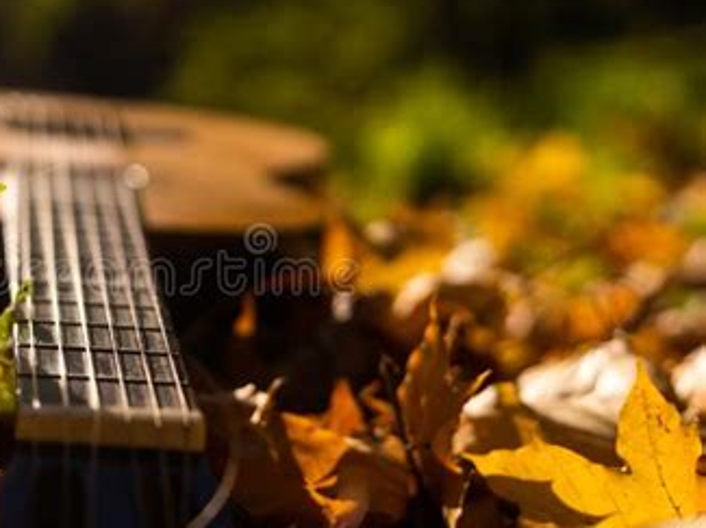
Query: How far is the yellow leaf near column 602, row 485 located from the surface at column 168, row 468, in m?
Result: 0.150 m.
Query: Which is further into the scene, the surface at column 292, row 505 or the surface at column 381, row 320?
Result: The surface at column 381, row 320.
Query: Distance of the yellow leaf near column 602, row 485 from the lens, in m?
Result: 0.649 m.
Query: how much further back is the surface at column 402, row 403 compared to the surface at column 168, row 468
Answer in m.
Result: 0.131 m.
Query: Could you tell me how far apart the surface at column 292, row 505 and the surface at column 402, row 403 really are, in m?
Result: 0.071 m.
